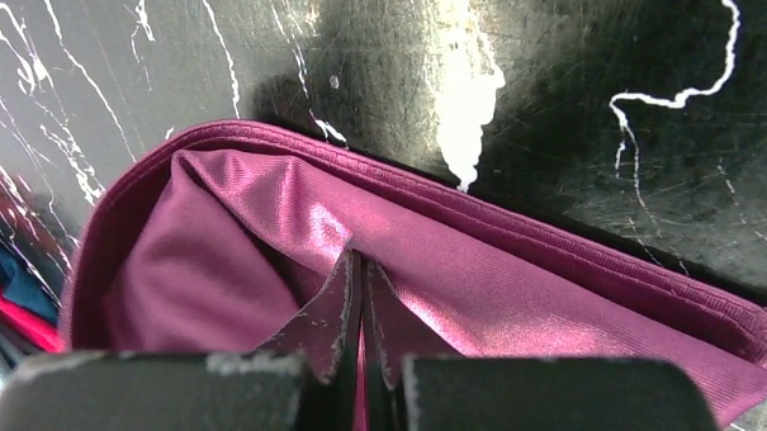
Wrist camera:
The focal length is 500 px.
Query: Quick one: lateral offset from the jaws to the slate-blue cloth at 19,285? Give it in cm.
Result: 25.7 cm left, more or less.
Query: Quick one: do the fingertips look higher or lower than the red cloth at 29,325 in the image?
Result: The fingertips are higher in the image.
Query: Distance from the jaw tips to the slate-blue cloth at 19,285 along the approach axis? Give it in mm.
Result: Around 109 mm forward.
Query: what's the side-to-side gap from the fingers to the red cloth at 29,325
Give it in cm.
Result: Probably 25.5 cm left.
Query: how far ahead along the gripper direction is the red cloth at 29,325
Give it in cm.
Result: Approx. 9.0 cm.
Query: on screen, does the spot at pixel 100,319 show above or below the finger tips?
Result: The spot at pixel 100,319 appears below the finger tips in the 2D image.
